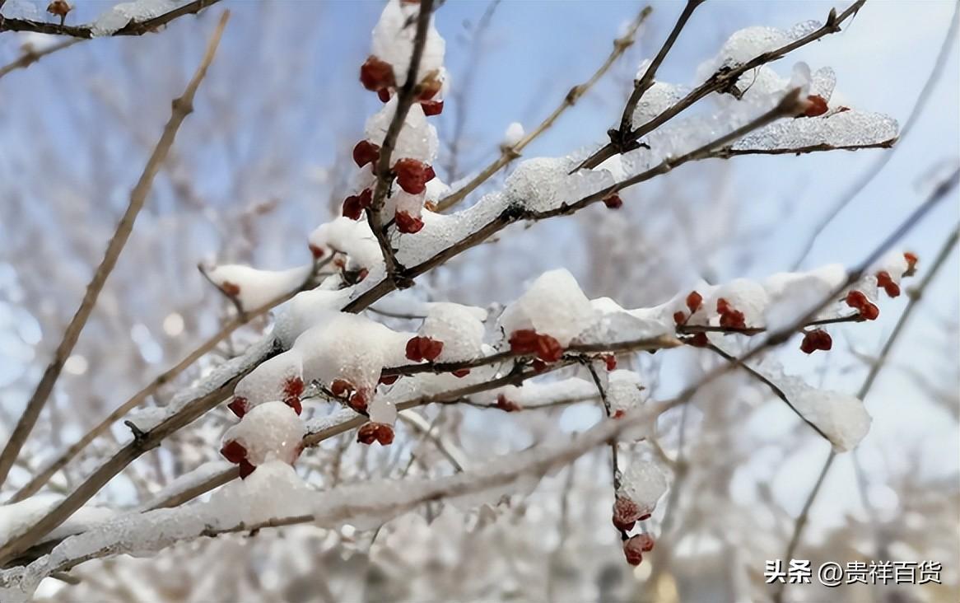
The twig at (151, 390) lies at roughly 249 millimeters from the camera.
